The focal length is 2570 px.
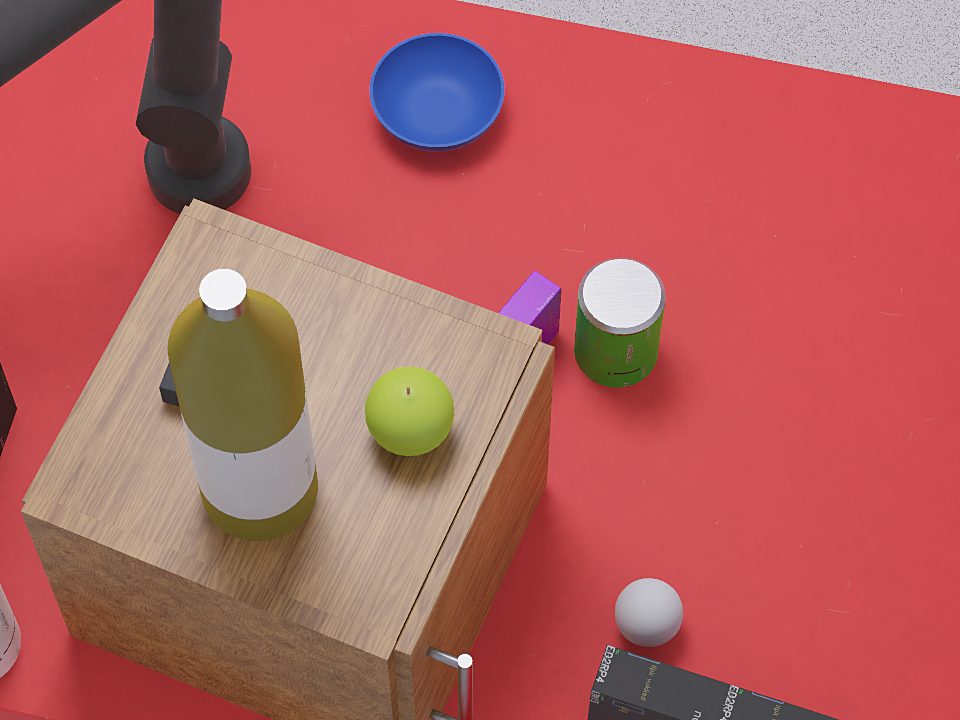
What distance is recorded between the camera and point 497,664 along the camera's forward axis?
2.14 metres

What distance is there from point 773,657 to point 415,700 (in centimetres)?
34.6

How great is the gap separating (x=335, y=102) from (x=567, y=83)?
0.22 m

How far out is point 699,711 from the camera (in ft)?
6.66

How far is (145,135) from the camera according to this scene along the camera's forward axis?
222.9cm

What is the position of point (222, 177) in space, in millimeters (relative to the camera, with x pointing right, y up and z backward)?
(-231, 164, -2313)

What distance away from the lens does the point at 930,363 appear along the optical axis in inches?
89.31

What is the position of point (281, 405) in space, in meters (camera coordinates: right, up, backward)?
(-0.134, -0.031, -1.734)

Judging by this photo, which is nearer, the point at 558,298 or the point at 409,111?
the point at 558,298

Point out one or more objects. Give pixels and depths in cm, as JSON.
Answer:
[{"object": "ball", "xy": [648, 612], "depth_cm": 210.4}, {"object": "bowl", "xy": [437, 91], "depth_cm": 239.1}]

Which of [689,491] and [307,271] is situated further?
[689,491]

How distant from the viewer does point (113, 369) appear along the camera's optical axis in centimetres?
197.4

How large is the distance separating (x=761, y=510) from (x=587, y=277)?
250 mm

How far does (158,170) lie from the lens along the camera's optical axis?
7.600ft

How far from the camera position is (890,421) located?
224.3cm

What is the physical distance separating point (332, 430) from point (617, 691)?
316mm

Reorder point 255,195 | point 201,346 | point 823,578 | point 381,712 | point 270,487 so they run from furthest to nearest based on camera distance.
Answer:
point 255,195, point 823,578, point 381,712, point 270,487, point 201,346

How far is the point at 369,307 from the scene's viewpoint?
1998 mm
